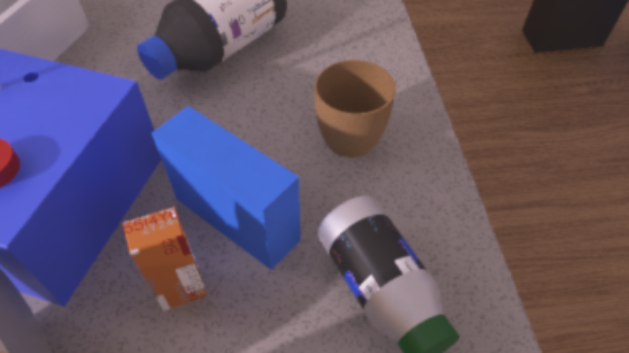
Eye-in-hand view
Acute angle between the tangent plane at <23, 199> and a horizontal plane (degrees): 0
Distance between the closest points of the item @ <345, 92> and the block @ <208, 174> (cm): 6.4
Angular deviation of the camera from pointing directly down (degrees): 39
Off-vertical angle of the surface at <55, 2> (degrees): 0
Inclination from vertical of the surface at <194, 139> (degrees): 90
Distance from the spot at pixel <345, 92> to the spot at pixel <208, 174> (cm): 14.3
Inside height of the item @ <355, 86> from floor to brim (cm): 4.6
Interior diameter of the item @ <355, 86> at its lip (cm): 5.2
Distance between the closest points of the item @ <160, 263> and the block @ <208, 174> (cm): 2.9
